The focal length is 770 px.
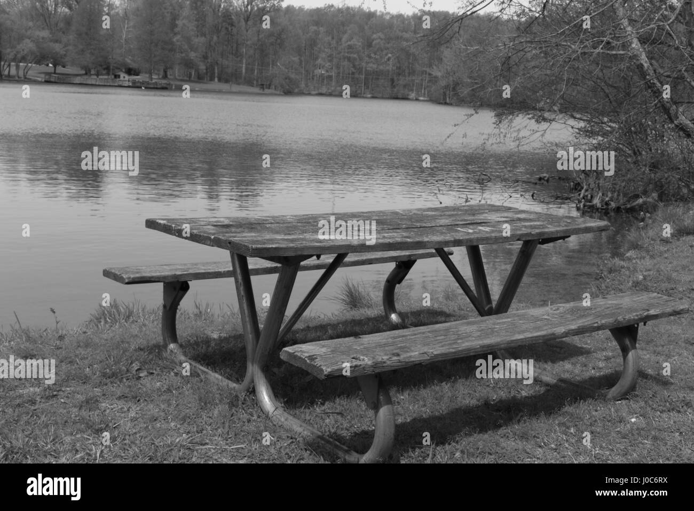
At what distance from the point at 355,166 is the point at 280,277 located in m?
22.7

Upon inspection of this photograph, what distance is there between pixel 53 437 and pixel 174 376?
1.22 m

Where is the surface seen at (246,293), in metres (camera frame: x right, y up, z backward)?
(-0.65, -0.24, -4.97)

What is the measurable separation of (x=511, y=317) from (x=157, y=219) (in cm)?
242

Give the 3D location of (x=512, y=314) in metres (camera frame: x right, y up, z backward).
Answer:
(1.10, -0.39, -5.11)

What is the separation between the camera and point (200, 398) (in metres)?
4.77

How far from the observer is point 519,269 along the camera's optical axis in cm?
626

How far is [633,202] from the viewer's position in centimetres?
1880

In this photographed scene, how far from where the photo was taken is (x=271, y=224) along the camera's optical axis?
5.24 metres

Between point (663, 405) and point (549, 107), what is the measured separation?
29.7 ft

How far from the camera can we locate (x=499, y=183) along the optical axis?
965 inches

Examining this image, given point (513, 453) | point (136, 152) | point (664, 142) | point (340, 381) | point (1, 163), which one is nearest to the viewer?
point (513, 453)

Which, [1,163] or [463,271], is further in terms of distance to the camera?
[1,163]

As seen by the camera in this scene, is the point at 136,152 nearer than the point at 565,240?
No

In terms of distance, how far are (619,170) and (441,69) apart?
4231 mm

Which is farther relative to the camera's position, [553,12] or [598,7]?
[553,12]

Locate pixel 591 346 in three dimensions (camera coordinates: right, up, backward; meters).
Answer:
(2.13, -0.80, -6.72)

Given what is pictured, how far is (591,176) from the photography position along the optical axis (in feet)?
64.7

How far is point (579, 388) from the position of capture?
5.47m

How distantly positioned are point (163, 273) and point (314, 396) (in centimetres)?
154

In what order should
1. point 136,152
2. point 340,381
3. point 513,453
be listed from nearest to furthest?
point 513,453 < point 340,381 < point 136,152

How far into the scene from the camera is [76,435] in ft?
13.8

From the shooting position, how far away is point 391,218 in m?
5.86
